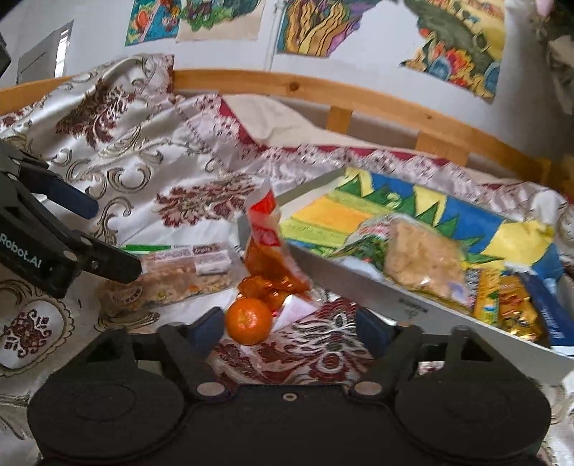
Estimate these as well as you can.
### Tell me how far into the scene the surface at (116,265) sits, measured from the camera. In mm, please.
Roughly 128 mm.

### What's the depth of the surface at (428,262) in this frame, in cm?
Roughly 21 cm.

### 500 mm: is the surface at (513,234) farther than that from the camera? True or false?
False.

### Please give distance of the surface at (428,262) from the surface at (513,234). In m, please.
Roughly 0.22 m.

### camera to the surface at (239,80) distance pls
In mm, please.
Roughly 515 mm.

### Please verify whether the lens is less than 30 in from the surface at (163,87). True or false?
True.

